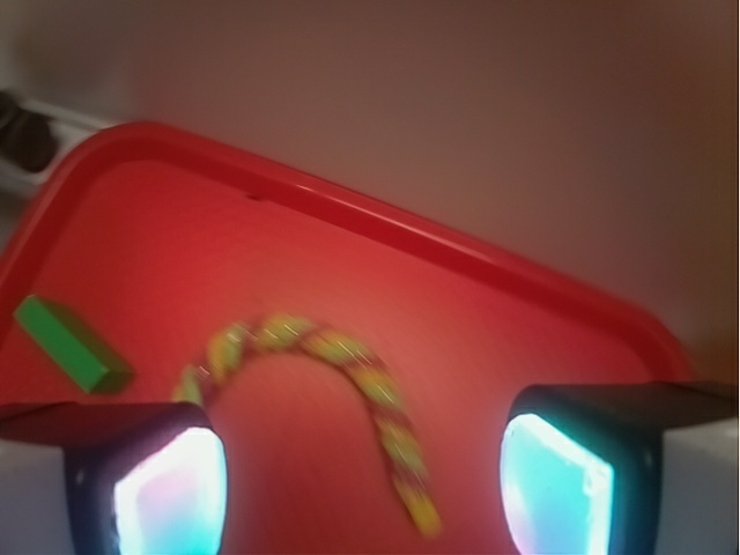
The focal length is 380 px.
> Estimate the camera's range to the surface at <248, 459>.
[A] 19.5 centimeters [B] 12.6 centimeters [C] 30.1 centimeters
A
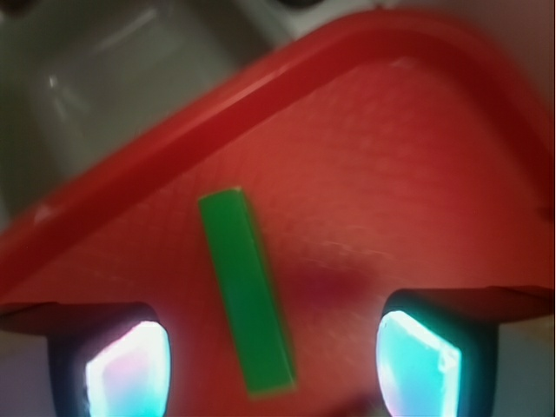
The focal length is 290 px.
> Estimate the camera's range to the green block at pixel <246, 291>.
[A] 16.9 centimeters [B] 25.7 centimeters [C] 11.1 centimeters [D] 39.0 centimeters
C
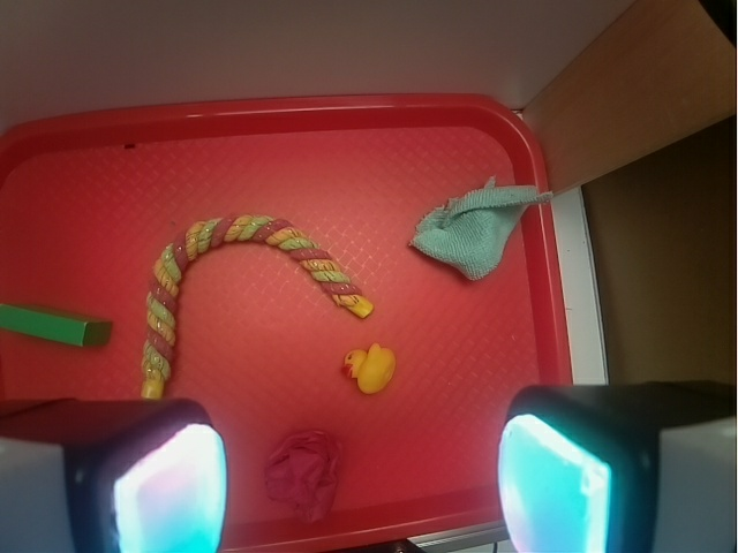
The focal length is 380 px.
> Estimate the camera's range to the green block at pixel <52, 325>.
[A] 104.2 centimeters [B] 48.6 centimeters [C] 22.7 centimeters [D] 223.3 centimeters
C
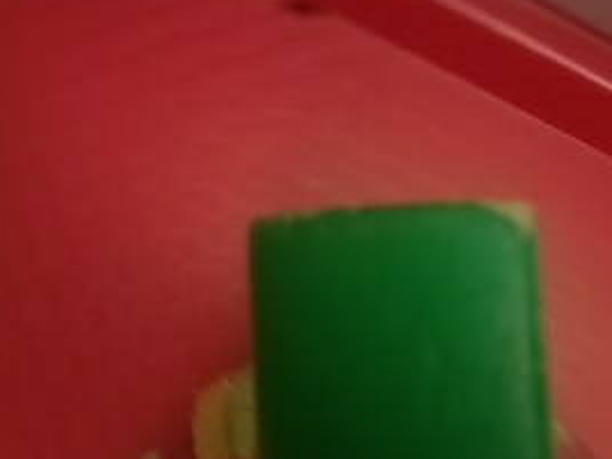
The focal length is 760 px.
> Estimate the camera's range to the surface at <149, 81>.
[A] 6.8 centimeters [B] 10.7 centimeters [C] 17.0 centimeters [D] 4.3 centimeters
C
